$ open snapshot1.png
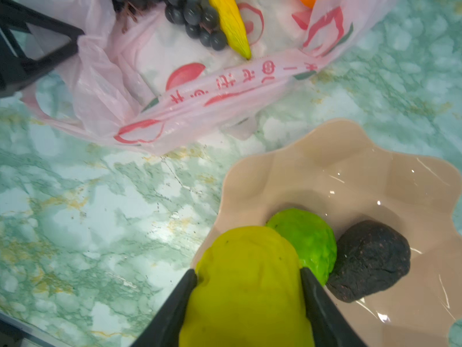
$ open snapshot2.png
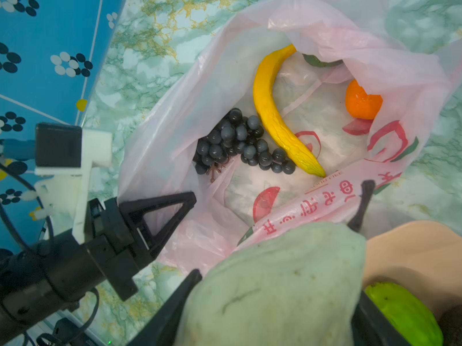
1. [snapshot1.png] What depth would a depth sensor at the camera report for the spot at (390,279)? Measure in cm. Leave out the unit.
15.9
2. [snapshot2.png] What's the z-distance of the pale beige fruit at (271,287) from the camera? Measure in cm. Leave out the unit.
6.4
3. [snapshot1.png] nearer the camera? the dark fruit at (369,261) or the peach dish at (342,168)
dark fruit
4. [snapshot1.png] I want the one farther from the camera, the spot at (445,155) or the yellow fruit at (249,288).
spot at (445,155)
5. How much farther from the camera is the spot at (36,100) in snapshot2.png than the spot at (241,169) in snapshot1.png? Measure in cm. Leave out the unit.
30.6
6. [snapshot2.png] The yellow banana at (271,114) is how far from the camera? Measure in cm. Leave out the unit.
25.3
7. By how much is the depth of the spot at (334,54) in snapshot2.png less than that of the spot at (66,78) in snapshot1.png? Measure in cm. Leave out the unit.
7.5
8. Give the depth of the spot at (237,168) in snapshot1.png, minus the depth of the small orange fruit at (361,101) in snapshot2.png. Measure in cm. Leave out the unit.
-3.5
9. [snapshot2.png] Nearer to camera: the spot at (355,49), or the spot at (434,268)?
spot at (355,49)
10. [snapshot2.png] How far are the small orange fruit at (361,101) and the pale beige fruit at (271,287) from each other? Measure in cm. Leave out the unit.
22.9
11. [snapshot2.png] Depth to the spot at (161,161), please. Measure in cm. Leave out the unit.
22.4
